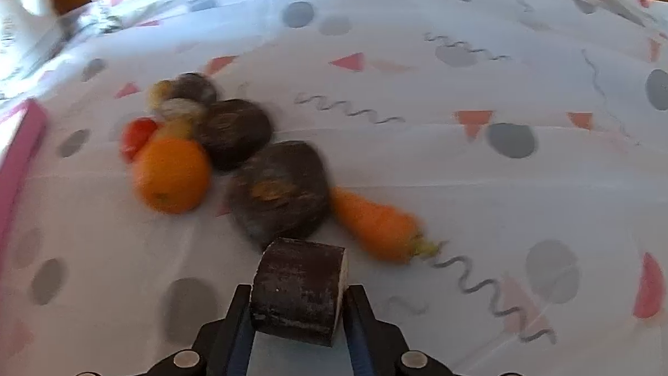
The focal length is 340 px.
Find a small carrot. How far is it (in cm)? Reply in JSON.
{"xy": [390, 236], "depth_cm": 12.8}
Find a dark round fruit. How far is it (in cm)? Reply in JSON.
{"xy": [280, 193], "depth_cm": 13.8}
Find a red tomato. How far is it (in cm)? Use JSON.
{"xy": [139, 130], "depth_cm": 18.6}
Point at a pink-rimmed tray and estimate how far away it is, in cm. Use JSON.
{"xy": [12, 138], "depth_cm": 21.1}
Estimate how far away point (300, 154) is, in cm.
14.3
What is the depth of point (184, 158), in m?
0.15
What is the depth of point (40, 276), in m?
0.16
